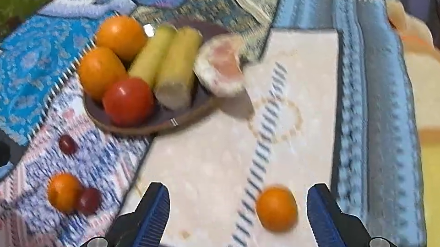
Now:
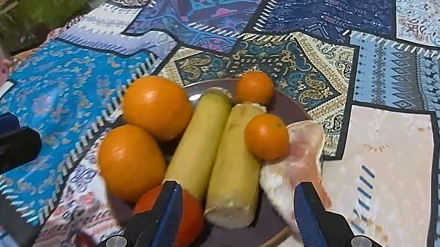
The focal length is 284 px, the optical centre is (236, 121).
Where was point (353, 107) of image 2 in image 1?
[273, 32]
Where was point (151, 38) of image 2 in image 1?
[116, 3]
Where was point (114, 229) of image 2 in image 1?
[90, 128]
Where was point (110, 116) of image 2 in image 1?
hidden
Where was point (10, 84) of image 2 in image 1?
out of view
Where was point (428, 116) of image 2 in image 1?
[335, 32]
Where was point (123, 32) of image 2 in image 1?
[93, 2]
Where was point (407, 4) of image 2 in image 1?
out of view
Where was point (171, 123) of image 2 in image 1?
[131, 45]
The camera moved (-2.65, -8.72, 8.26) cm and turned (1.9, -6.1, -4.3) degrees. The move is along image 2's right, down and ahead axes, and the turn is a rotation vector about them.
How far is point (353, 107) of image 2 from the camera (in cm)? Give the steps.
Same point in image 1: (273, 32)
Lens distortion: too large to triangulate
Estimated depth ≈ 28.1 cm
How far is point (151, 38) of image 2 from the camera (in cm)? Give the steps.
Same point in image 1: (116, 3)
Lens distortion: too large to triangulate
Estimated depth ≈ 36.7 cm
